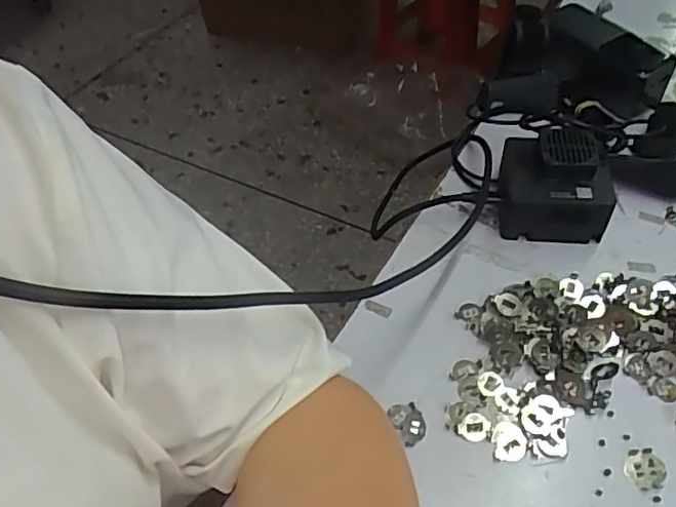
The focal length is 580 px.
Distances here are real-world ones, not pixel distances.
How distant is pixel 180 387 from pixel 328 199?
145.9 cm

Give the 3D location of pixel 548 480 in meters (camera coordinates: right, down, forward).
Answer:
(0.120, 0.130, 0.327)

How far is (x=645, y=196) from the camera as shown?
45.4cm

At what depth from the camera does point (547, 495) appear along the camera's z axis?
32.2 centimetres

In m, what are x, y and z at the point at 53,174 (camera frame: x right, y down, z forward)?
(-0.091, -0.025, 0.195)

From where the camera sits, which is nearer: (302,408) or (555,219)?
(302,408)

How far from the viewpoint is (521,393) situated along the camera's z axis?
0.362 meters

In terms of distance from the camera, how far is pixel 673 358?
365 mm

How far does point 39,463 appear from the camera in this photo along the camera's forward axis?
0.190 metres

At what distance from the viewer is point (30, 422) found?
7.39 inches

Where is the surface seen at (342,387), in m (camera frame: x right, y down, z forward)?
(0.002, 0.063, 0.275)

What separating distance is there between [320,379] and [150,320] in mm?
86

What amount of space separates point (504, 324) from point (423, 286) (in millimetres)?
65

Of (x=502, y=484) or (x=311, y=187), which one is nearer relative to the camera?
(x=502, y=484)

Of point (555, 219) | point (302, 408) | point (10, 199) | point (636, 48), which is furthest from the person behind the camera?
point (636, 48)

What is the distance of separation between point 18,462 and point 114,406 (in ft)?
0.116

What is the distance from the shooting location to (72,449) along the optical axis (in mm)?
203

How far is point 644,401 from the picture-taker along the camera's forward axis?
354mm

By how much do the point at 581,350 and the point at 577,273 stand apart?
0.217ft

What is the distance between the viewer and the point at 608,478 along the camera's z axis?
32.5cm

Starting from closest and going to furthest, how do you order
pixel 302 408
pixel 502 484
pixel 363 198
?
1. pixel 302 408
2. pixel 502 484
3. pixel 363 198

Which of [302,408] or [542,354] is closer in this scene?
[302,408]

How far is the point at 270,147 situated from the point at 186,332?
165.6 centimetres
